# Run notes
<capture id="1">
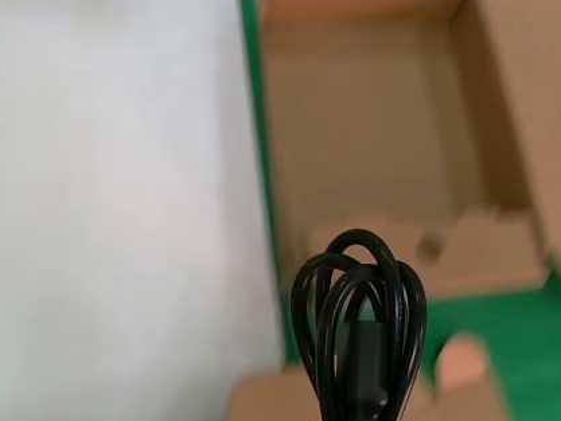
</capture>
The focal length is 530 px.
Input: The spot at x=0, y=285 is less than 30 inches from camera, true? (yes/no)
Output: Yes.
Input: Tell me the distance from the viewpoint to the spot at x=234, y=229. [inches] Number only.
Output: 15.2
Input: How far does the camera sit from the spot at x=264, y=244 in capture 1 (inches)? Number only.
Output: 15.3
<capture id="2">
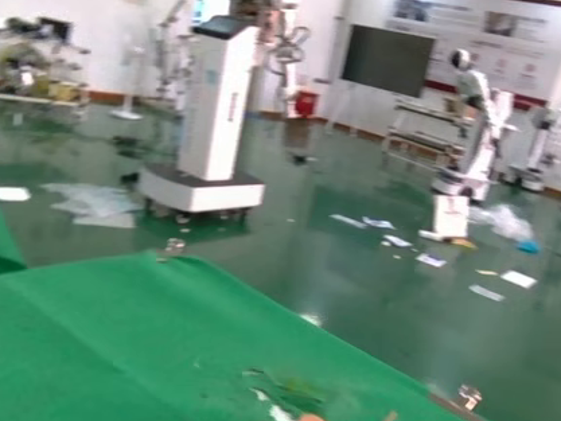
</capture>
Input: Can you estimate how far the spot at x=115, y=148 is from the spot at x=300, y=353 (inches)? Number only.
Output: 163.4
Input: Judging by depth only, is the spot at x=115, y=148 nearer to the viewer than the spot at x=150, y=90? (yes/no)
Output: Yes.
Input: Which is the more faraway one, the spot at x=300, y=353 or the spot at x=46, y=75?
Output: spot at x=46, y=75
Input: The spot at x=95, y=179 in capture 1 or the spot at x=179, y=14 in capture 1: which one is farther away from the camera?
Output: spot at x=179, y=14 in capture 1
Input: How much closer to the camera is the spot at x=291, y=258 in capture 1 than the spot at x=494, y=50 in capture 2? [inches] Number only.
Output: 233.5
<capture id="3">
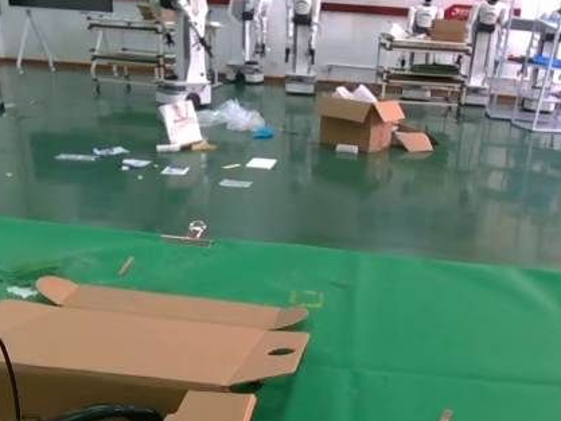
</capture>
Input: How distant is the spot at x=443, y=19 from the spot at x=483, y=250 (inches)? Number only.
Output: 139.1
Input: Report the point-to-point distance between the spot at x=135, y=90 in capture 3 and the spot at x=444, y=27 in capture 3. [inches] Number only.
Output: 131.4
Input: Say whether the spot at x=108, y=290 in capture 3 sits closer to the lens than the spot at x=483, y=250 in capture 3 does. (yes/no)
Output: Yes.
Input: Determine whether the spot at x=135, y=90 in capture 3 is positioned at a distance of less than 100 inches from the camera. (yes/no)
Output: No.
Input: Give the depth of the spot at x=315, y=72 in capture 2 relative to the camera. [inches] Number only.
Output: 299.6
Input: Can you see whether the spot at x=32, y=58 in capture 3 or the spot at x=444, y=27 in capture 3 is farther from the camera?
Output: spot at x=32, y=58 in capture 3
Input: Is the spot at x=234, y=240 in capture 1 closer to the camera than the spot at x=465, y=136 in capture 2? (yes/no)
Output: Yes.
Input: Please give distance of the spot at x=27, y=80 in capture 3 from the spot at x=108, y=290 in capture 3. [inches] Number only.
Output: 245.6
